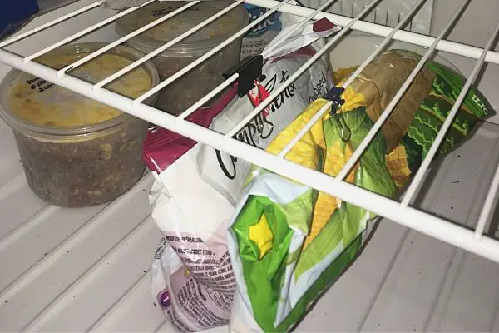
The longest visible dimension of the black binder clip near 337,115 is 40 millimeters.
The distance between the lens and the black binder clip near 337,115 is 599 millimeters.
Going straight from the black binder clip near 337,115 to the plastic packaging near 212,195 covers 110 millimeters.
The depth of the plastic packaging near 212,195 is 628 millimeters.
